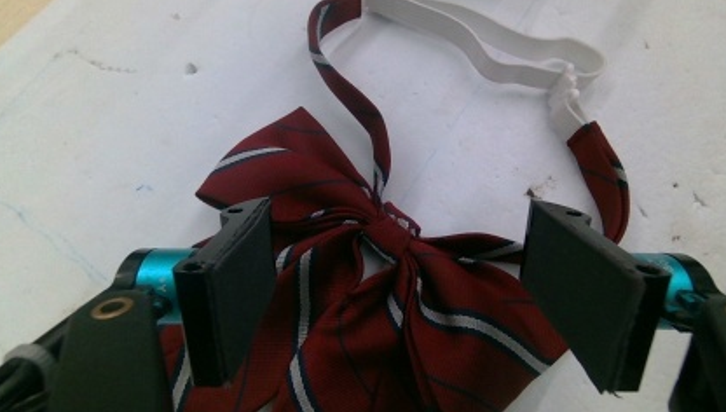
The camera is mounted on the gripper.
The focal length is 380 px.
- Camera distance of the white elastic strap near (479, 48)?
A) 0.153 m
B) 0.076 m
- A
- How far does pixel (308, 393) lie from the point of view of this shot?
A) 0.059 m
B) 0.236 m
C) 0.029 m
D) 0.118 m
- D
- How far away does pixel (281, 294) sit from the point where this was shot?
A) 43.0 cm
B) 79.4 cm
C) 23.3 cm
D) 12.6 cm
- D
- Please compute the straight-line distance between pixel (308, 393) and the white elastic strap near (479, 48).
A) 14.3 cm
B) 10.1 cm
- A
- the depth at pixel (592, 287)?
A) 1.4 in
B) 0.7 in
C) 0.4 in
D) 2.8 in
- D
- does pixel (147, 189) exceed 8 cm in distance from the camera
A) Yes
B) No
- A
